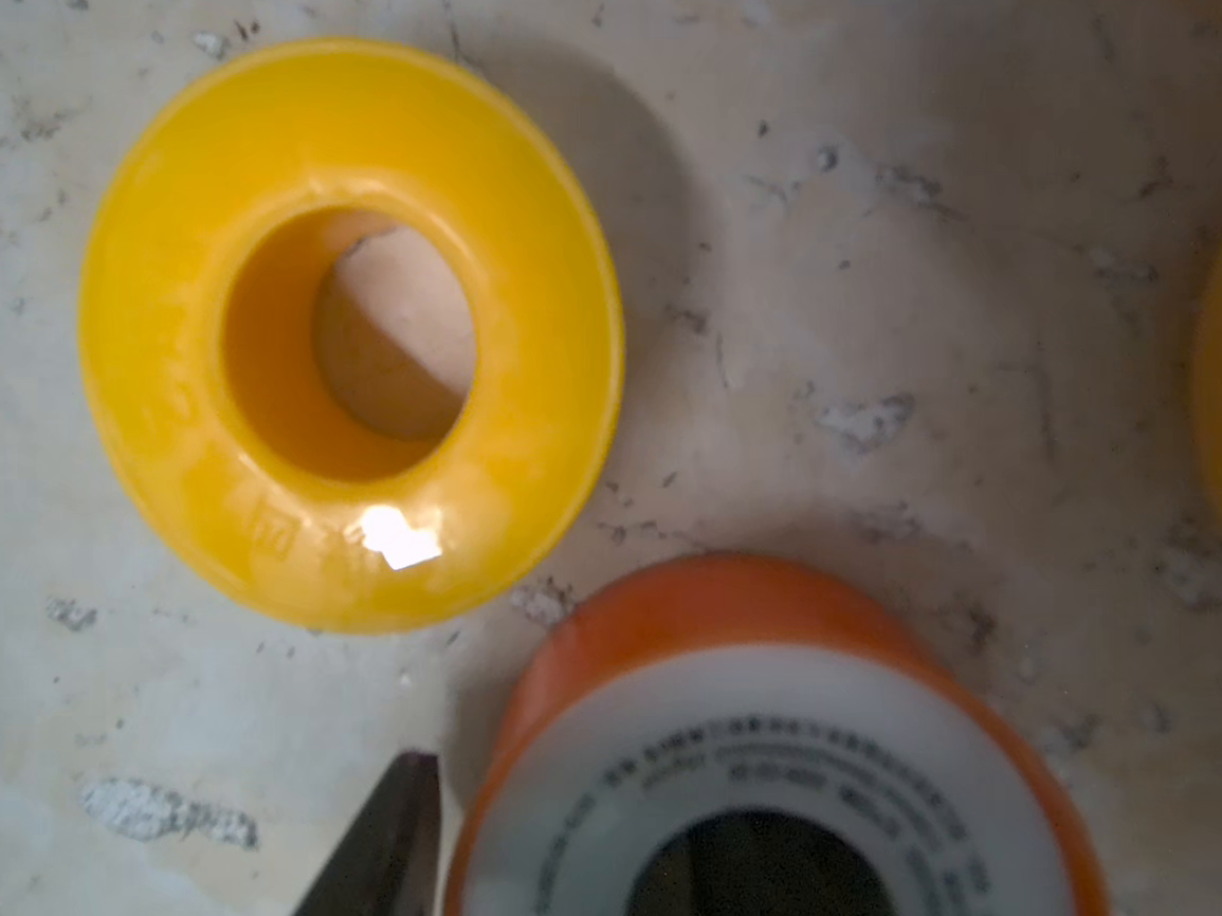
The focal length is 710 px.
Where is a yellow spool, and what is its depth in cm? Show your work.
Pixel: (353, 528)
Edge pixels: (80, 335), (622, 335)
Size in pixels = 622 - 80 = 542 px
Actual size ≈ 5.6 cm
Distance = focal length * actual size / size in pixels = 710 * 5.6 / 542 = 7.3 cm
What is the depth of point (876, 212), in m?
0.089
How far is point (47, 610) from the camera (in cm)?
10.4
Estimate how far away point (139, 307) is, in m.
0.073
